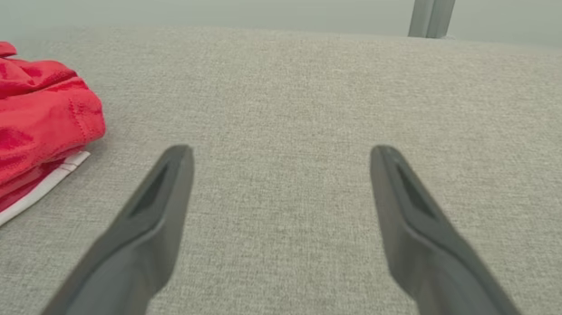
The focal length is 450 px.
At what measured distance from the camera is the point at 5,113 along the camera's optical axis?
0.240 m

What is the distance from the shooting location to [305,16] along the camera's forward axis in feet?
2.493

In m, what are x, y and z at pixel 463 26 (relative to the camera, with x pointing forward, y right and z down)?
(0.769, 0.318, -0.230)

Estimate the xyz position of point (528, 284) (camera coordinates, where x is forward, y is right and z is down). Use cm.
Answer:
(21.3, 11.6, 6.0)

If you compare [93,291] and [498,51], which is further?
[498,51]

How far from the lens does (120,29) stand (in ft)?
1.499

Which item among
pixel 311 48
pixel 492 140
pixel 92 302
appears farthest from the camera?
pixel 311 48

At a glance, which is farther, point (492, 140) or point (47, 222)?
point (492, 140)

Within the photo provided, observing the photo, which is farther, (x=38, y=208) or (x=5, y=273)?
(x=38, y=208)

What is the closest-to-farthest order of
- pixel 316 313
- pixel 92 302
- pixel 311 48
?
1. pixel 92 302
2. pixel 316 313
3. pixel 311 48

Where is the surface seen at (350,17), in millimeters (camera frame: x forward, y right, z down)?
(760, 120, -243)

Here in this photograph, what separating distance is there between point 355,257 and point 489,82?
224 millimetres

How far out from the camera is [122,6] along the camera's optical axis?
76.1cm

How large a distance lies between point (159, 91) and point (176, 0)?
47.6 cm

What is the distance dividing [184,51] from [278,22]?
1.296 ft

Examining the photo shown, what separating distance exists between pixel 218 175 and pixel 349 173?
0.078 metres

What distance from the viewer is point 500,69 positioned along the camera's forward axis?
39.0cm

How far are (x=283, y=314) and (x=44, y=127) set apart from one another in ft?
0.525

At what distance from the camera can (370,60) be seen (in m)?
0.397

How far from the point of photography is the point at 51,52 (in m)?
0.410

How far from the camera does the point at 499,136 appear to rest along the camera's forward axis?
0.985 feet

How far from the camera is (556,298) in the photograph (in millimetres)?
209

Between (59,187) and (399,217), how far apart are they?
0.228 metres
